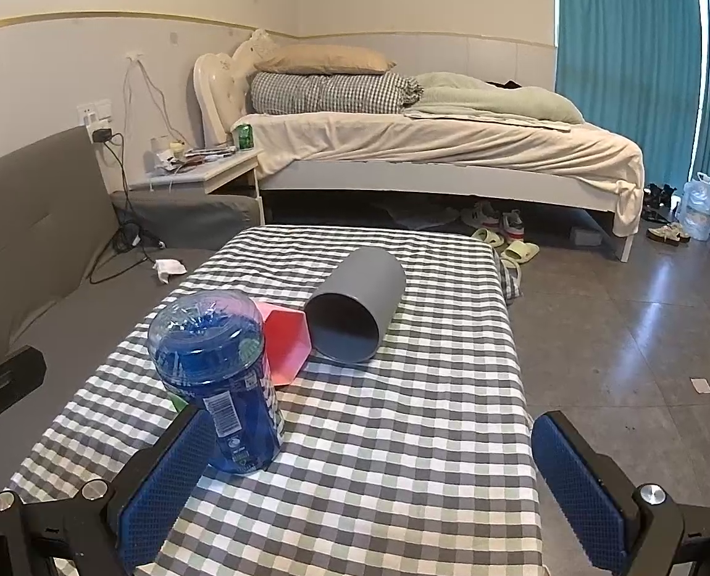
Question: Does the blue cup at (218, 380) fall at a range of less than 40 cm from the camera?
(1) Yes
(2) No
Answer: 1

Question: Say whether pixel (507, 150) sits closer to the lens than pixel (618, 82) does.
(1) No
(2) Yes
Answer: 2

Question: What's the camera's distance to pixel (308, 199)?
(1) 369 cm
(2) 212 cm
(3) 642 cm
Answer: 2

Question: camera to pixel (626, 279) distance pls
(1) 142 cm
(2) 253 cm
Answer: 1

Question: How much larger is the depth of pixel (404, 129) than that of pixel (264, 401)?
(1) 134 cm
(2) 83 cm
(3) 52 cm
Answer: 1

Question: Give me the depth of pixel (236, 35).
(1) 266 cm
(2) 124 cm
(3) 390 cm
(4) 182 cm
Answer: 4

